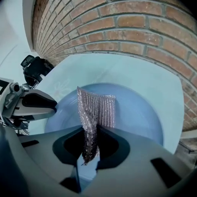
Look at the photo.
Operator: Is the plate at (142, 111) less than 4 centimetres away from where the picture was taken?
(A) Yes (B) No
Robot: (B)
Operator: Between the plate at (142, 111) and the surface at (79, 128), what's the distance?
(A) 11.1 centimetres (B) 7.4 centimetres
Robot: (A)
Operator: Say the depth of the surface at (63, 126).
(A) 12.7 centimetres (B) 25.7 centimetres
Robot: (A)
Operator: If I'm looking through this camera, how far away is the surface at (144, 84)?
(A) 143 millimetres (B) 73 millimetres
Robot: (A)
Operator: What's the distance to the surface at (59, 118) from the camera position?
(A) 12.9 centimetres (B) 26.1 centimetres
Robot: (A)
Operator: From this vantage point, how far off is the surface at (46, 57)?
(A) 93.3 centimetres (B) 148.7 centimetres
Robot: (A)
